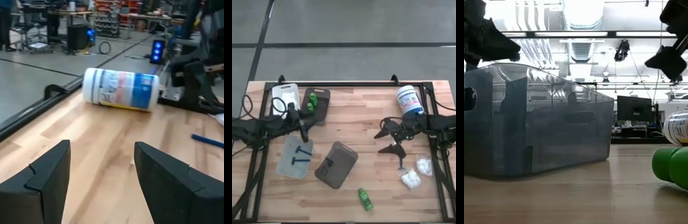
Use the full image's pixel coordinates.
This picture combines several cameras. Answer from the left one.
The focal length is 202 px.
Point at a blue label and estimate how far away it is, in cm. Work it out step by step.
Location: (120, 89)
Opposite edges: (99, 87), (150, 92)
Span in pixels = sqrt((150 - 99)**2 + (92 - 87)**2) = 51 px
True span ~ 14.1 cm
Depth = focal length * true span / span in pixels = 202 * 14.1 / 51 = 55.8 cm
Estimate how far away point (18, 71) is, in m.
3.29
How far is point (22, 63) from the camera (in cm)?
364.6
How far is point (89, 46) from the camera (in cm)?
468.5
